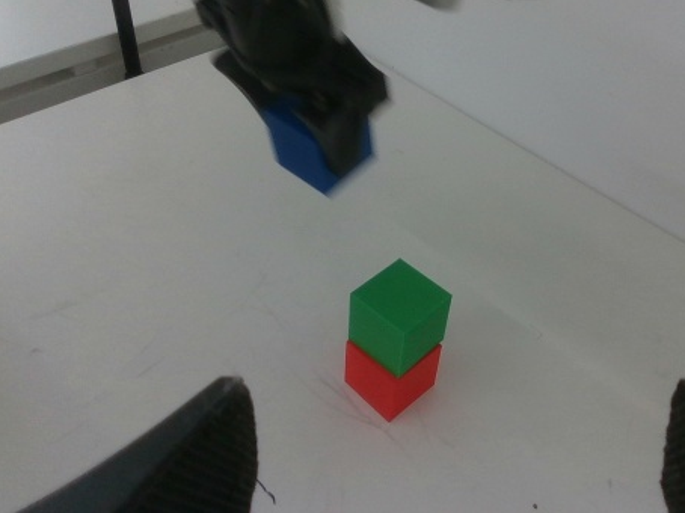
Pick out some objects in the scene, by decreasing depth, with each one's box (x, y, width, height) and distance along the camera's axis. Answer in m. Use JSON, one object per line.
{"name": "red cube", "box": [346, 341, 96, 80], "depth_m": 0.497}
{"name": "green cube", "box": [349, 260, 102, 117], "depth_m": 0.452}

